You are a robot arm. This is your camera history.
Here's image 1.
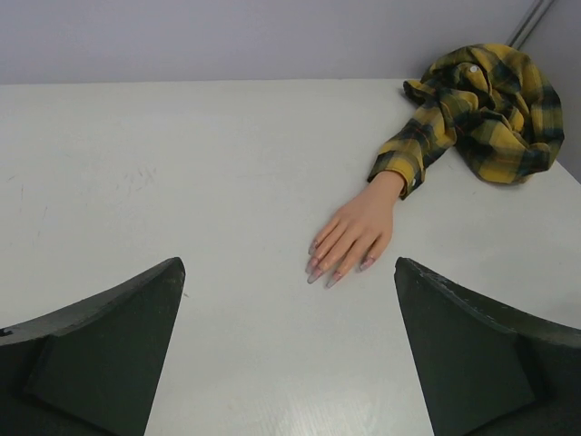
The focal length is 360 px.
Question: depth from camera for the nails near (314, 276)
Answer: 46.5 cm

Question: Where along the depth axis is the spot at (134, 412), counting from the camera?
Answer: 10.6 cm

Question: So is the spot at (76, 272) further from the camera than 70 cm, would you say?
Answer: no

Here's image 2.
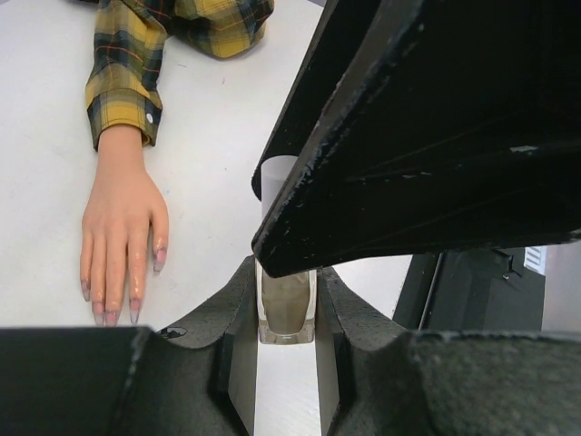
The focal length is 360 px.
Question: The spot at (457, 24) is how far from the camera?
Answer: 5.9 cm

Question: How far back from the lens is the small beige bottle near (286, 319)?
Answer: 12.0 cm

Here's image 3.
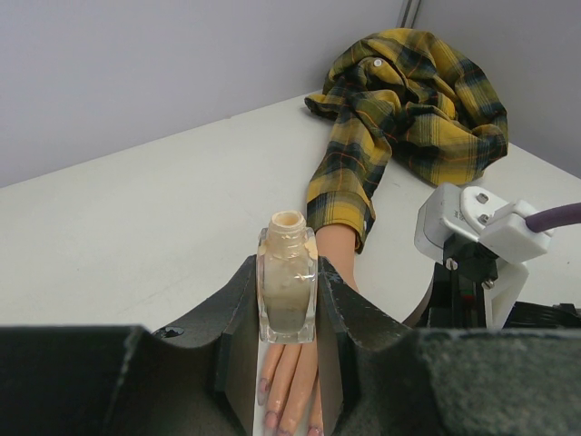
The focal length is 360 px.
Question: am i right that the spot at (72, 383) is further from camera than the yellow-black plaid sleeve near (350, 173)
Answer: no

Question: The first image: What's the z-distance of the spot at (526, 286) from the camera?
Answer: 53.3 cm

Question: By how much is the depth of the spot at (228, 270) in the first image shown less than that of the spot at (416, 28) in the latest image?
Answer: 30.0 cm

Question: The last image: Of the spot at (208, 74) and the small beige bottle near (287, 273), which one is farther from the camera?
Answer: the spot at (208, 74)

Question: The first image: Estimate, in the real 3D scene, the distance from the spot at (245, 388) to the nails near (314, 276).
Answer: 15.9 cm

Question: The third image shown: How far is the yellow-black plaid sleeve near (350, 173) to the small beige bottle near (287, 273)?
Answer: 35.5 cm

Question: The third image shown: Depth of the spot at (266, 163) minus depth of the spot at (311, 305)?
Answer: 41.3 cm

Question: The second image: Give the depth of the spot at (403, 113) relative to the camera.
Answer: 7.0 cm

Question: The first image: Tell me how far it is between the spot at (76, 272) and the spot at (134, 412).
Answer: 36.7 cm

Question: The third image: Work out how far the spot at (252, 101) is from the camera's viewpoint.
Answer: 62.8 cm

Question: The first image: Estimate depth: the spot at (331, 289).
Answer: 46.4 cm

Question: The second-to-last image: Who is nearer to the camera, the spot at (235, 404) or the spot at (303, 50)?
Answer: the spot at (235, 404)

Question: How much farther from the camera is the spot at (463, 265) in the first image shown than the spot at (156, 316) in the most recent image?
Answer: 18.8 cm

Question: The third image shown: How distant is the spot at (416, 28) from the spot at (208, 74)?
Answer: 48.3 cm

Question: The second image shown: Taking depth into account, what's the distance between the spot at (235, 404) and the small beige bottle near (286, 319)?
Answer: 4.8 cm

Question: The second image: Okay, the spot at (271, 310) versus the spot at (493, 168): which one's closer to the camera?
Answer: the spot at (493, 168)

